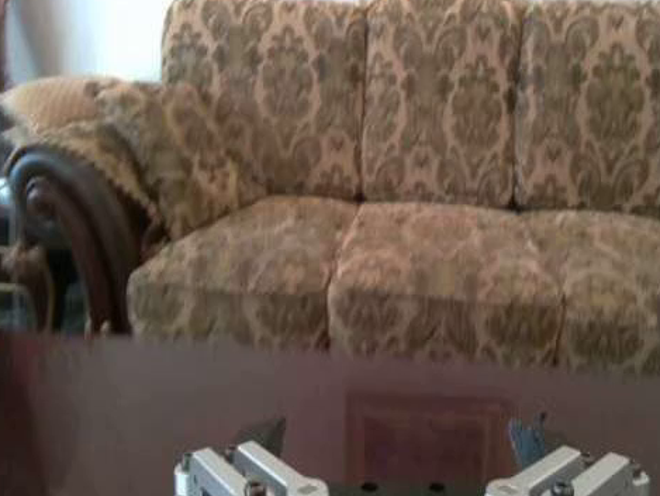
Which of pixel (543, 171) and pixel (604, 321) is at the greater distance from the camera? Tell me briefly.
I think pixel (543, 171).

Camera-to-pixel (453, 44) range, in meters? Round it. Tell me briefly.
1.57 meters.

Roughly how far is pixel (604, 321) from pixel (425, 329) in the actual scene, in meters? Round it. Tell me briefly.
That's roughly 0.41 meters.

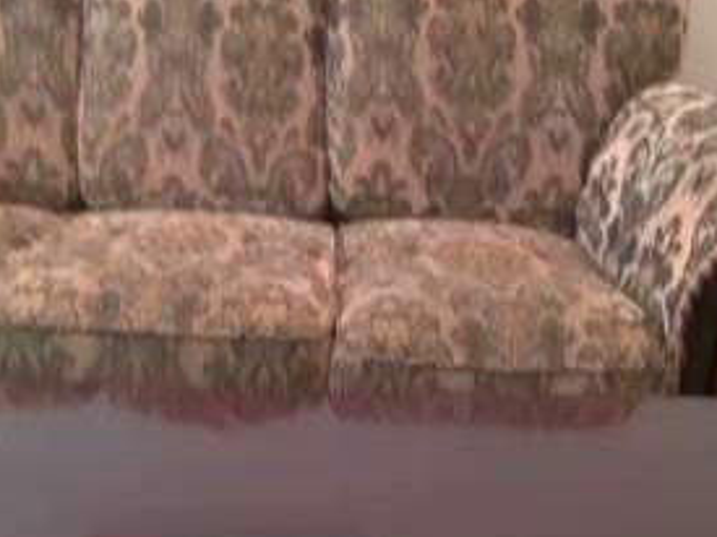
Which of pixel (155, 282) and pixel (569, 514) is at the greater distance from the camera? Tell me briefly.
I think pixel (155, 282).

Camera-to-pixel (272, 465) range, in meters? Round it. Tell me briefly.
0.80 meters.

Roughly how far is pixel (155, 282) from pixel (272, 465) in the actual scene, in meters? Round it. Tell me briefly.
That's roughly 0.61 meters.

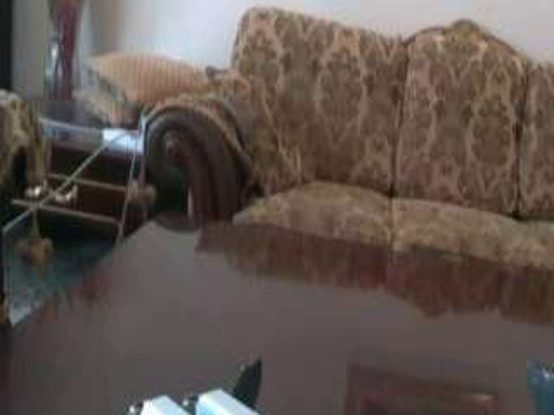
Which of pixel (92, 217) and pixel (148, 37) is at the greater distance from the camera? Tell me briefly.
I think pixel (148, 37).

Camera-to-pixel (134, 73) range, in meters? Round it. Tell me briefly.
2.43 meters.

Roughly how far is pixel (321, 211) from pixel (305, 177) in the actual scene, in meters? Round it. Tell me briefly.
That's roughly 0.36 meters.

